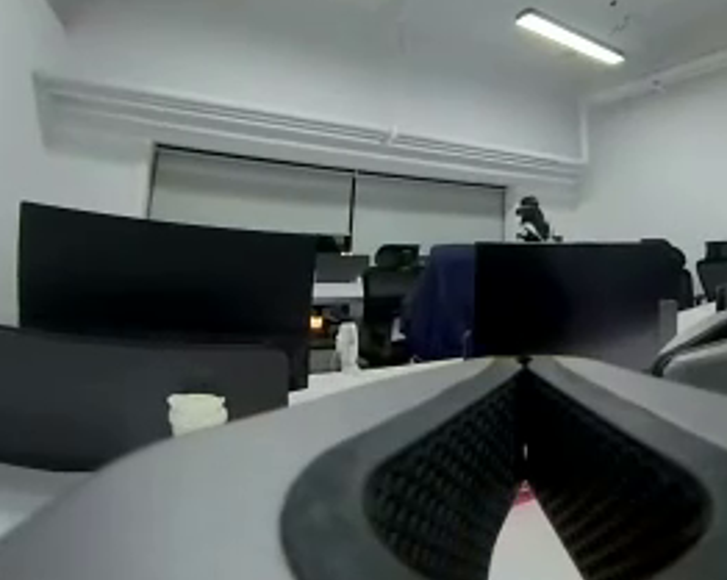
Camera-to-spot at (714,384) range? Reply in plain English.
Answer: Roughly 0.18 m.
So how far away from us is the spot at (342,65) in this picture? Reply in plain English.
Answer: About 3.52 m from the camera.
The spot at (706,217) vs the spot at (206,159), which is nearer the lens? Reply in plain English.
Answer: That would be the spot at (706,217).
